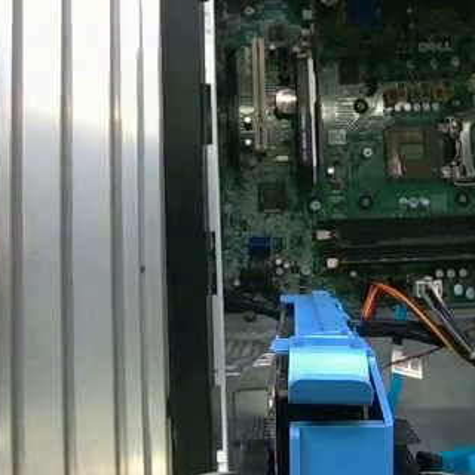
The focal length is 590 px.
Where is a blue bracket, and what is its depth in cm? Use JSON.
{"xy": [339, 459], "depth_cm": 11.7}
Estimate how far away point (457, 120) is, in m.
0.45
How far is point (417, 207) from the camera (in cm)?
45.0
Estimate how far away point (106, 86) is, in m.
0.47
